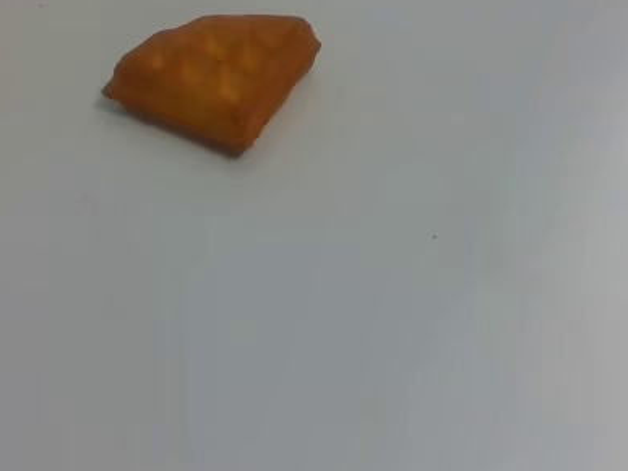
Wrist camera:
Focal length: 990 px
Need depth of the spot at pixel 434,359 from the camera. 17.0 inches
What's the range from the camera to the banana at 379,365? no banana in view
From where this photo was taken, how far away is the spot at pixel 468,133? 20.4 inches
